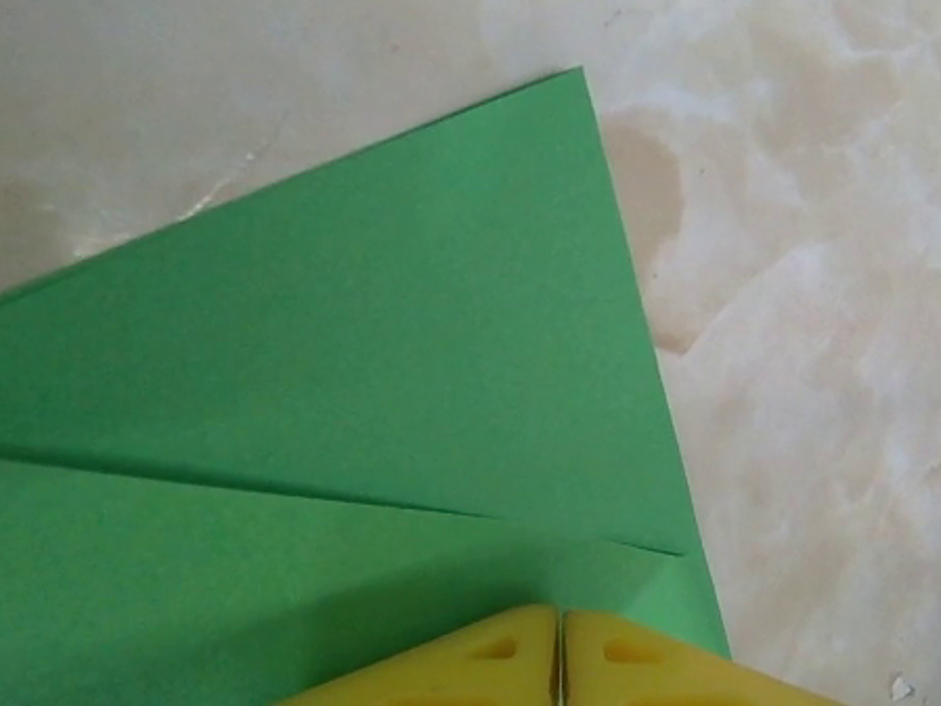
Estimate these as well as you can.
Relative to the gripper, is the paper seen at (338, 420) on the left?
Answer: Yes
